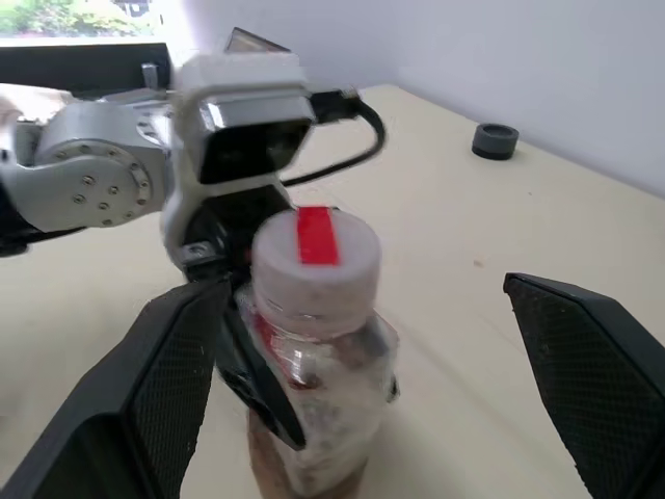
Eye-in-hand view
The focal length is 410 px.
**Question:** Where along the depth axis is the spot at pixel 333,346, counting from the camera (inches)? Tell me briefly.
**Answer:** Around 5.1in.

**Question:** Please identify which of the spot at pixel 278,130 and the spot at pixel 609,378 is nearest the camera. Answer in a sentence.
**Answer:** The spot at pixel 609,378 is closer to the camera.

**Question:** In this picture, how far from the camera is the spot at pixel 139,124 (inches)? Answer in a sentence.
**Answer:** I'd estimate 9.2in.

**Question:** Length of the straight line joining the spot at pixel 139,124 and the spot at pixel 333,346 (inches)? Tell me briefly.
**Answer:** Roughly 7.2in.

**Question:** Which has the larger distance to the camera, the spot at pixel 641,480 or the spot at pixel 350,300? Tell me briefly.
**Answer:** The spot at pixel 350,300, by depth.

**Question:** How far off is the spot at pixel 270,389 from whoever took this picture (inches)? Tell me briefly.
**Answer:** Maybe 5.1in.

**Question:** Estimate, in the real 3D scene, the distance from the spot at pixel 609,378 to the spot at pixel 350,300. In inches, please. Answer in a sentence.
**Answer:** That's roughly 2.5in.

